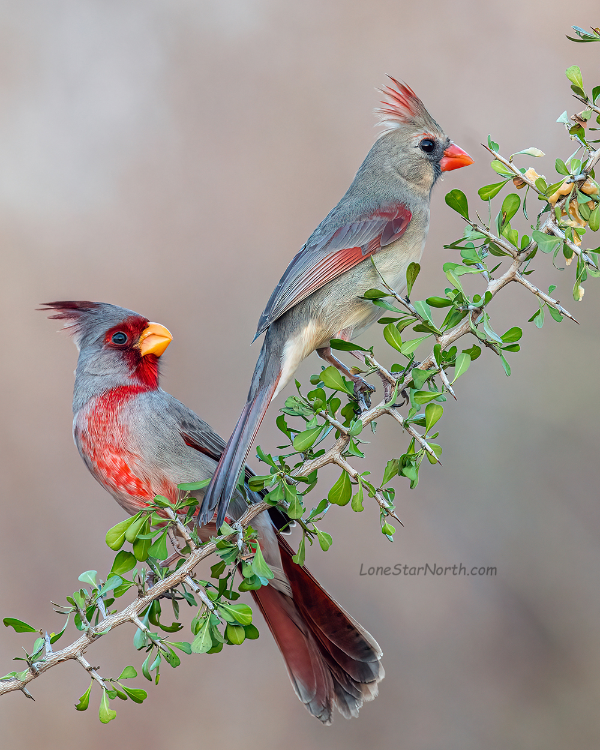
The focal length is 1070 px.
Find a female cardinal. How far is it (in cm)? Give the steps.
Pixel: (345, 266)
Endpoints: (198, 521), (431, 119)
Apparent size = √((431 - 198)² + (521 - 119)²) = 465 px
Actual size ≈ 21.0 cm
Distance = focal length · actual size / apparent size = 1070 · 21.0 / 465 = 48.3 cm
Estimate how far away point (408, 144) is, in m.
0.53
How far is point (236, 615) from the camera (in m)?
0.40
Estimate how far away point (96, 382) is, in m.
0.47
